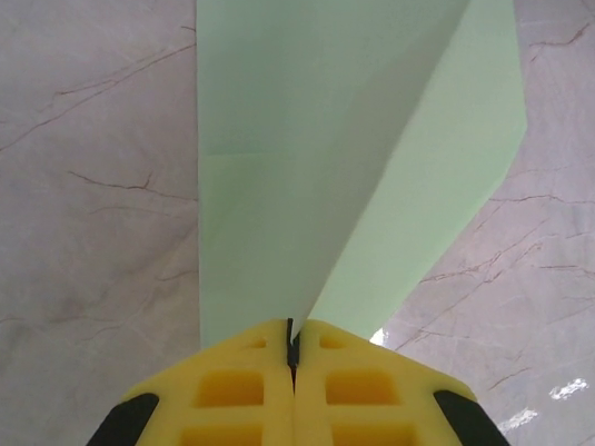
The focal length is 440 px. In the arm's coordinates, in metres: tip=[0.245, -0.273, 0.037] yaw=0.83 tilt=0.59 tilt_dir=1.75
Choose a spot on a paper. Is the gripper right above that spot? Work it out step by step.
Paper: pixel (362, 106)
Spot straight below the gripper: (265, 320)
Error right in the image ≈ 0.027 m
Error up in the image ≈ 0.056 m
Image right, in the arm's axes = (cos(yaw), sin(yaw)) = (cos(0.83), sin(0.83)) = (0.675, 0.738)
Image up, in the arm's axes = (-sin(yaw), cos(yaw)) = (-0.738, 0.675)
Move = error right × image right + error up × image up = 0.027 × (0.675, 0.738) + 0.056 × (-0.738, 0.675) = (-0.023, 0.058) m
Goal = tip + move = (0.245, -0.273) + (-0.023, 0.058) = (0.222, -0.215) m
Distance to move = √((-0.023)² + 0.058²) = 0.062 m
Lined up (within 0.02 m)? 0.062 ≥ 0.02, so no
